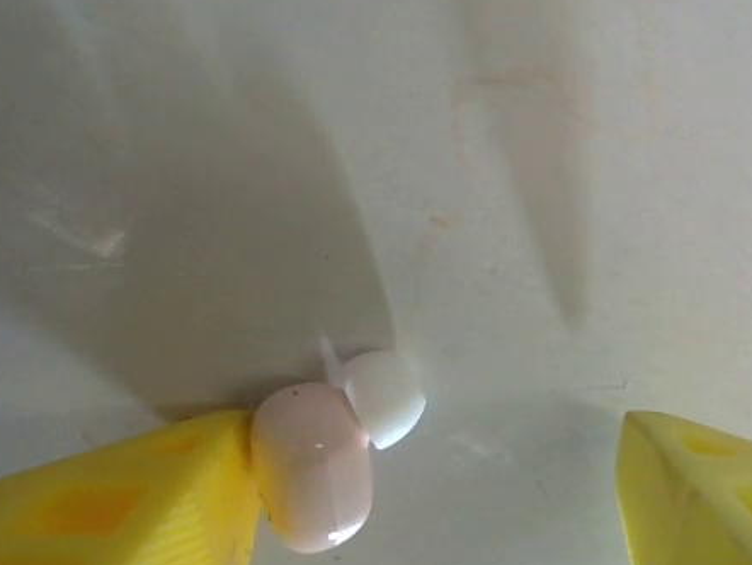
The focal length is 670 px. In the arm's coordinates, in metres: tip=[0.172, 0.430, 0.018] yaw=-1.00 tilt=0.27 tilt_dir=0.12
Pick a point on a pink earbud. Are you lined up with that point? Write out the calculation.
Pink earbud: at (315, 465)
Spot straight below the gripper: (441, 435)
Error right in the picture ≈ -0.018 m
Error up in the picture ≈ 0.002 m
Picture right, in the arm's axes = (cos(yaw), sin(yaw)) = (cos(-1.00), sin(-1.00)) = (0.540, -0.841)
Picture up, in the arm's axes = (-sin(yaw), cos(yaw)) = (0.841, 0.540)
Move = error right · picture right + error up · picture up = -0.018 · (0.540, -0.841) + 0.002 · (0.841, 0.540) = (-0.008, 0.016) m
Goal = tip + move = (0.172, 0.430) + (-0.008, 0.016) = (0.164, 0.446) m
Distance to move = √((-0.008)² + 0.016²) = 0.018 m
Lined up (within 0.02 m)? 0.018 < 0.02, so yes
